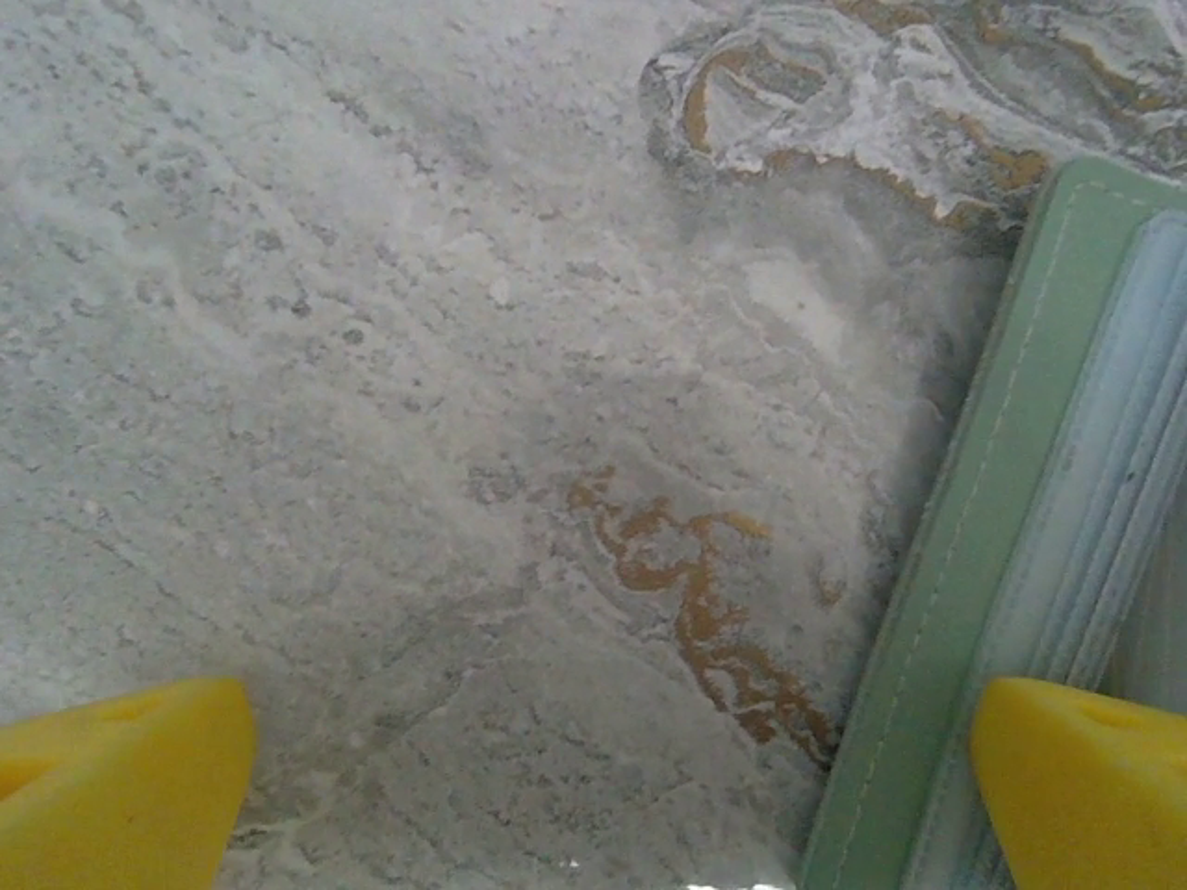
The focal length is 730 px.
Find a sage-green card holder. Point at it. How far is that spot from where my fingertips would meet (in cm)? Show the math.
Where the fingertips would meet: pixel (612, 719), depth ≈ 9.3 cm
Sage-green card holder: pixel (1041, 527), depth ≈ 9.5 cm
Ahead = object depth - fingertip depth = 9.5 - 9.3 = 0.2 cm
Right of the fingertips ≈ 5.6 cm
Down from the fingertips ≈ -2.4 cm
Total distance = √(ahead² + right² + down²) = √(0.2² + 5.6² + (-2.4)²) = 6.1 cm
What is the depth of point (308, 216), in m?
0.099
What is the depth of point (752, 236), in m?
0.100
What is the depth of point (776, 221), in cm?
10.0
